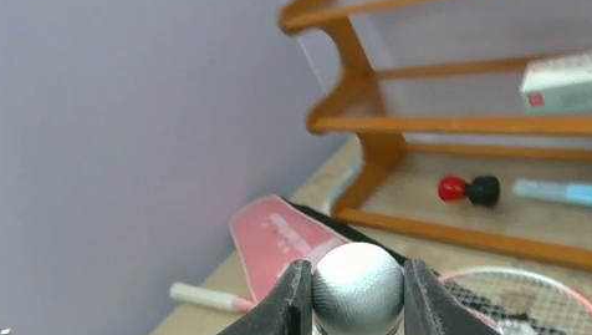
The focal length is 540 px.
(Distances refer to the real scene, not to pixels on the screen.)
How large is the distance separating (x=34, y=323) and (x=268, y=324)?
0.814m

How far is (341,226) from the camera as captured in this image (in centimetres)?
79.8

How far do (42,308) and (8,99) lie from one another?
292mm

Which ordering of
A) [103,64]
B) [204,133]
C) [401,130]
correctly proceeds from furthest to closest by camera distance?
[204,133]
[103,64]
[401,130]

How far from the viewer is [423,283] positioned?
0.116m

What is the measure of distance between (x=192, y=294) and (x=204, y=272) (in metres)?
0.107

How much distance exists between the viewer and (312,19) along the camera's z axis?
0.698m

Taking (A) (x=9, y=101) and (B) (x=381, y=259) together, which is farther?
(A) (x=9, y=101)

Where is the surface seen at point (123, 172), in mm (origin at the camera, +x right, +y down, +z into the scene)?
(-256, 10, 854)

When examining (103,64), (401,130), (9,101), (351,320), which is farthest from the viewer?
(103,64)

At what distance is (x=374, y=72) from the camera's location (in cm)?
82.5

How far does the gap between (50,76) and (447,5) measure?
540 mm

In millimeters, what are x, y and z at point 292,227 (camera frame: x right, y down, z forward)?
(-3, 93, 840)

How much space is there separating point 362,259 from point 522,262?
0.501 m

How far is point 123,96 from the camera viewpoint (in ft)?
2.777

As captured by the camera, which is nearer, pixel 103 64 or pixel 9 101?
pixel 9 101

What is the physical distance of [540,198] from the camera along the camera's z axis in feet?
2.014

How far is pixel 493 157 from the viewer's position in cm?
75.0

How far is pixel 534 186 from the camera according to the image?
2.029 ft

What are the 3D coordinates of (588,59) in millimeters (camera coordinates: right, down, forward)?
(276, -103, 488)

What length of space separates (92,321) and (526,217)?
2.120ft

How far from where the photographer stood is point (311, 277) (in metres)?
0.139
